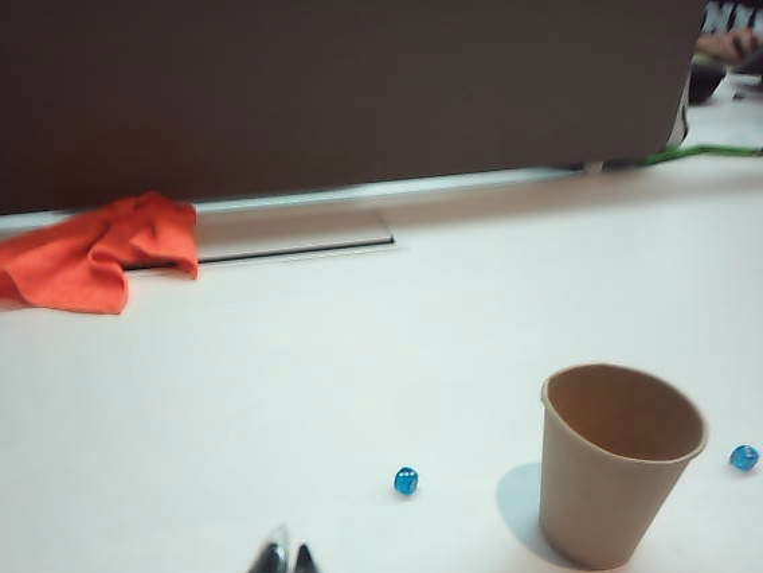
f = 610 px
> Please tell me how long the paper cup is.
10.8 cm
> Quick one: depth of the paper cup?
27.8 cm
